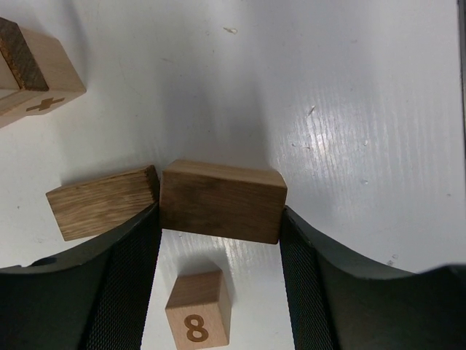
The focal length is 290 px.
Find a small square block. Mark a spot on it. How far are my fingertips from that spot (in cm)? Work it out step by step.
Where the fingertips would meet: pixel (220, 210), depth ≈ 14.9 cm
Small square block: pixel (198, 310), depth ≈ 15.0 cm
Forward = object depth - fingertip depth = 15.0 - 14.9 = 0.1 cm
Right of the fingertips ≈ -1.2 cm
Down from the fingertips ≈ 5.3 cm
Total distance = √(forward² + right² + down²) = √(0.1² + (-1.2)² + 5.3²) = 5.4 cm
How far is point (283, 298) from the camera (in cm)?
18.0
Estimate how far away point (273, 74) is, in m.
0.147
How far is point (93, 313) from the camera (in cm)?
7.6
